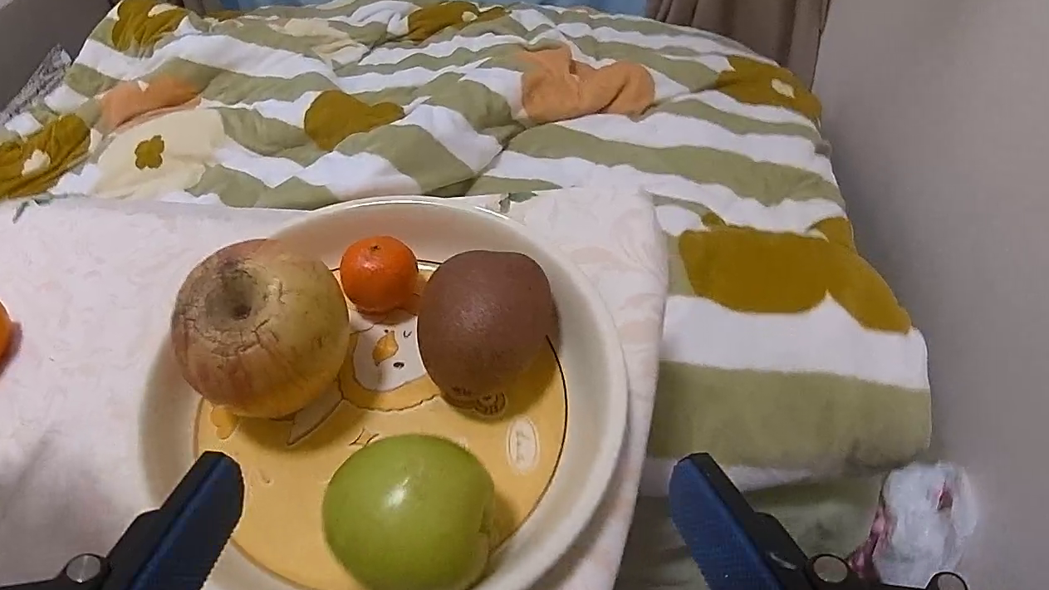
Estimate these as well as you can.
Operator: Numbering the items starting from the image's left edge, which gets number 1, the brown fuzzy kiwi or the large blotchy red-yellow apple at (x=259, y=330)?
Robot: The large blotchy red-yellow apple.
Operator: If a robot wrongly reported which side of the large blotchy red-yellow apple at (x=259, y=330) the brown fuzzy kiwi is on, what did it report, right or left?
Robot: Left.
